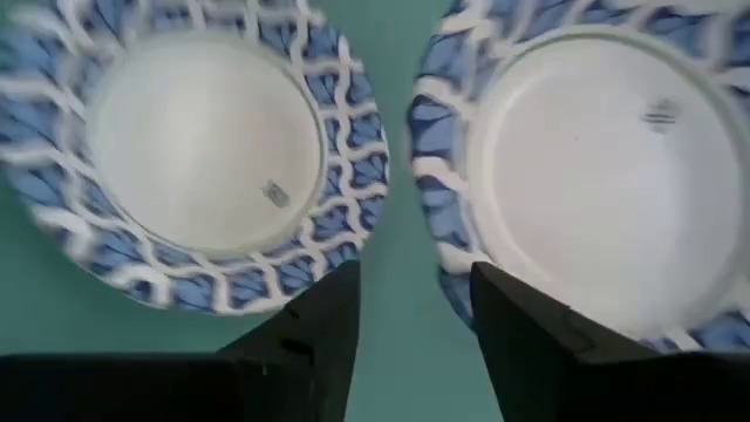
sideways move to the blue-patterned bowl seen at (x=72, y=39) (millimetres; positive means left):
+147
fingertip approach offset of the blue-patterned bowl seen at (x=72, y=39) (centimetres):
8.6
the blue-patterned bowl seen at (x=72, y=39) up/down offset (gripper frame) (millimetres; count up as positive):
+70
